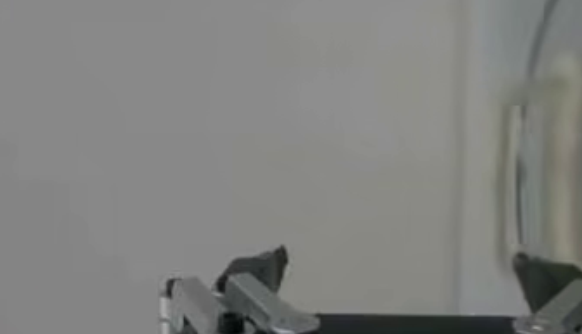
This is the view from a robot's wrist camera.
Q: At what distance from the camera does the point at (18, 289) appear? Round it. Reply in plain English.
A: The estimated depth of the point at (18, 289) from the camera is 68 cm.
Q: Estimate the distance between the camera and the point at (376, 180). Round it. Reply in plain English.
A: Measured from the camera, the point at (376, 180) is 65 cm away.
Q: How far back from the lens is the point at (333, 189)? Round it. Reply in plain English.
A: From where the picture was taken, the point at (333, 189) is about 65 cm away.
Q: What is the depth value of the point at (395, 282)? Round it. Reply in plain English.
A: The distance from the camera to the point at (395, 282) is 65 cm.
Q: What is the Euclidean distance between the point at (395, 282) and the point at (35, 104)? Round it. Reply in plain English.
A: The straight-line distance between the point at (395, 282) and the point at (35, 104) is 45 cm.
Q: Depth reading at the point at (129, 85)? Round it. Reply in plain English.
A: The camera's distance to the point at (129, 85) comes out to 67 cm.
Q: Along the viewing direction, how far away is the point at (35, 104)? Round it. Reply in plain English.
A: The camera is separated from the point at (35, 104) by 68 cm.
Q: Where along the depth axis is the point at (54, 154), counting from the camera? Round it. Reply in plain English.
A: In this image, the depth of the point at (54, 154) is roughly 67 cm.
